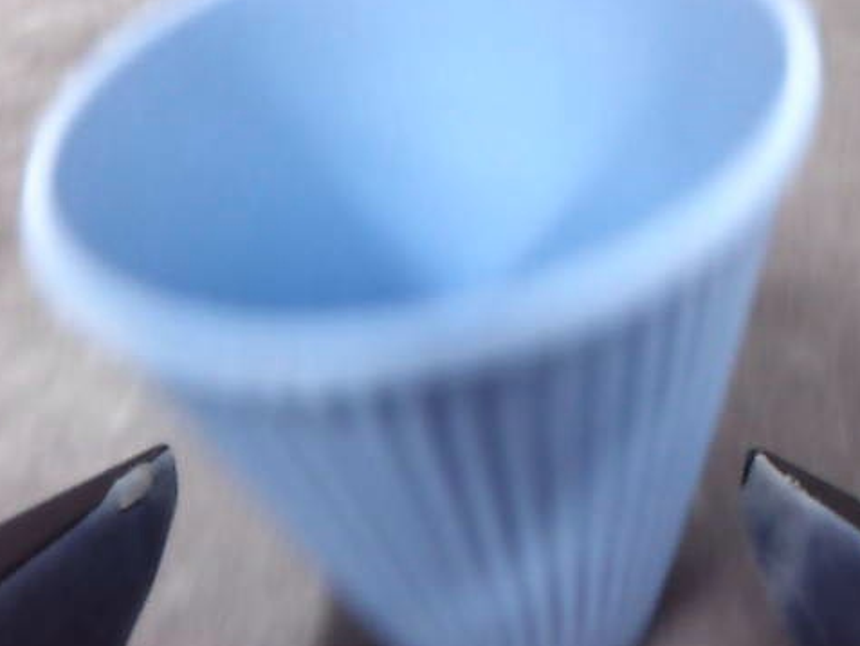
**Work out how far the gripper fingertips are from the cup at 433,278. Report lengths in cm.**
3.5 cm from the fingertips.

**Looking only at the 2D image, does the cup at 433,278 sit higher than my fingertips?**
Yes.

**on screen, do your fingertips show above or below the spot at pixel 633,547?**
The fingertips appear above the spot at pixel 633,547 in the picture.

